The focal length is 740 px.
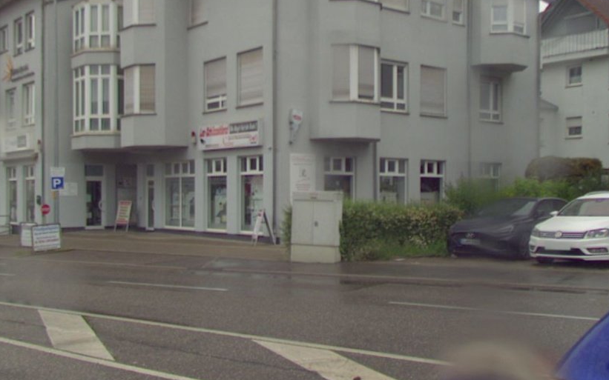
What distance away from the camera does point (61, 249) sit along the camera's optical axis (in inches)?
865

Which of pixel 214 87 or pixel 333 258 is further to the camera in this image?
pixel 214 87

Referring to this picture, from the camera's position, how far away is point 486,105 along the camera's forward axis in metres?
32.5

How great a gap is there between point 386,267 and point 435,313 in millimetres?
5940

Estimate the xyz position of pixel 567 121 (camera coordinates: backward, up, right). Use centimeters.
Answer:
(-4079, 364, 1422)

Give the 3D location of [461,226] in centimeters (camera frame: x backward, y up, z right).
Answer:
(-1667, -78, 347)

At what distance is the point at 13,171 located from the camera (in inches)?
1234

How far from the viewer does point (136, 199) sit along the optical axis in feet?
99.7

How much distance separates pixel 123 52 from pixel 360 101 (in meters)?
9.07

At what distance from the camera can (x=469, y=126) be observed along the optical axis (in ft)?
90.8

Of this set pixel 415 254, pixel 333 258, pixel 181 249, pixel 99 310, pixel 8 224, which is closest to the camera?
pixel 99 310

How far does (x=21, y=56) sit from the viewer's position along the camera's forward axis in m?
30.0

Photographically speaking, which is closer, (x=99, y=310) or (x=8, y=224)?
(x=99, y=310)

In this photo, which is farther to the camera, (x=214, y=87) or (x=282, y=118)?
(x=214, y=87)

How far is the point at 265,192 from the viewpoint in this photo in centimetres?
2245

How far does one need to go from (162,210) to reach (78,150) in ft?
12.5

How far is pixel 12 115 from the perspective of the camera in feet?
104

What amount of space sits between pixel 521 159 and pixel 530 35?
496 centimetres

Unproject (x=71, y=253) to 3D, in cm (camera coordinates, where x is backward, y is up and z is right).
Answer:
(-2205, -187, -705)

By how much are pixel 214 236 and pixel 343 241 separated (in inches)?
359

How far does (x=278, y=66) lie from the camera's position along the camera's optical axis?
22.0 meters

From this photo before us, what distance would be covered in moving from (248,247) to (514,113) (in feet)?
42.9

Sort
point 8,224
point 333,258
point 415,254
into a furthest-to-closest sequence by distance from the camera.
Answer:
point 8,224, point 415,254, point 333,258
